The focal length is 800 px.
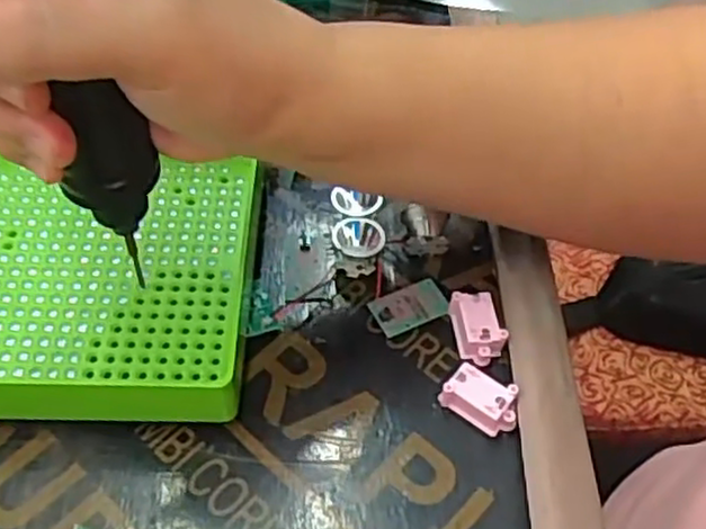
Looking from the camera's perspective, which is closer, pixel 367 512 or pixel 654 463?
pixel 367 512

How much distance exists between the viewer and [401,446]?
1.036 ft

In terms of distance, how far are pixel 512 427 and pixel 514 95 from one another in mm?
127

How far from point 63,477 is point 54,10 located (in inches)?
7.31

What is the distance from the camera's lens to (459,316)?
33.9cm

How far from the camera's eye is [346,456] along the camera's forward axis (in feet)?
1.028

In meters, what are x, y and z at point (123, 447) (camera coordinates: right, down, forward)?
(-0.090, 0.072, 0.315)

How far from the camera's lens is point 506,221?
32.8cm

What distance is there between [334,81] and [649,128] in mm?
123

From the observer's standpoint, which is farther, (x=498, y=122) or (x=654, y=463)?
(x=654, y=463)

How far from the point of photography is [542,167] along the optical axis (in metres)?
0.297

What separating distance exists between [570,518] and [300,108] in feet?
0.564

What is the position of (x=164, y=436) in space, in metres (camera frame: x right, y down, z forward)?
(-0.074, 0.068, 0.318)

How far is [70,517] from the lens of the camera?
0.298 metres

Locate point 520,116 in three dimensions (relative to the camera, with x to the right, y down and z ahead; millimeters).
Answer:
(60, -53, 288)

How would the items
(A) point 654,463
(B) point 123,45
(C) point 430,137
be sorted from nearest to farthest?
(B) point 123,45, (C) point 430,137, (A) point 654,463

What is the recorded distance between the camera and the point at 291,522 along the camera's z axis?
298 millimetres

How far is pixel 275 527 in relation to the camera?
297 mm

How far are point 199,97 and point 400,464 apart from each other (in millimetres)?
161

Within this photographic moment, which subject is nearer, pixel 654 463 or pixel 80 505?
pixel 80 505

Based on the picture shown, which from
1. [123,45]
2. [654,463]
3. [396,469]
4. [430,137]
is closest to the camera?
[123,45]

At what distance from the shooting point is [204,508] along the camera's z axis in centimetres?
30.1
